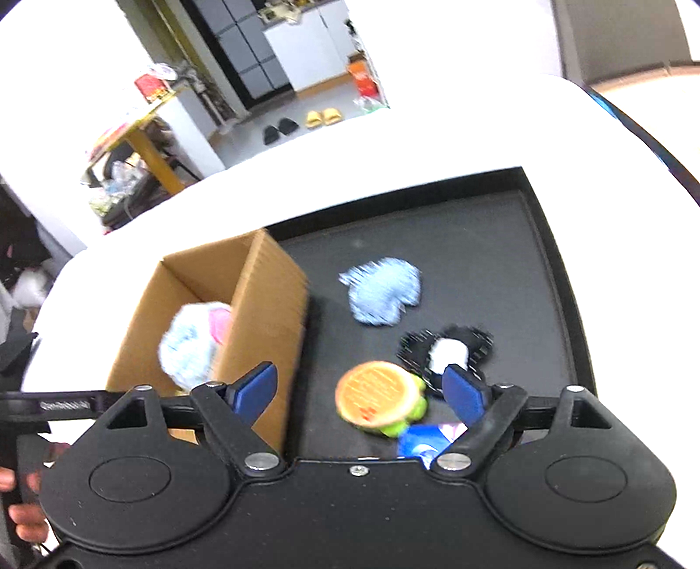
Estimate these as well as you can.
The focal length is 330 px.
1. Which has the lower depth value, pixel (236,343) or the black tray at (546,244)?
pixel (236,343)
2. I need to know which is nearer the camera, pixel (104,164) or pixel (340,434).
pixel (340,434)
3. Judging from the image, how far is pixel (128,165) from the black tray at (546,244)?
approx. 70.3 in
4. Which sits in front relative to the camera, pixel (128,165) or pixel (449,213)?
pixel (449,213)
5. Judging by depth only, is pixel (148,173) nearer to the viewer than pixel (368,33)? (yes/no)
no
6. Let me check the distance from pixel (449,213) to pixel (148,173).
approx. 60.4 in
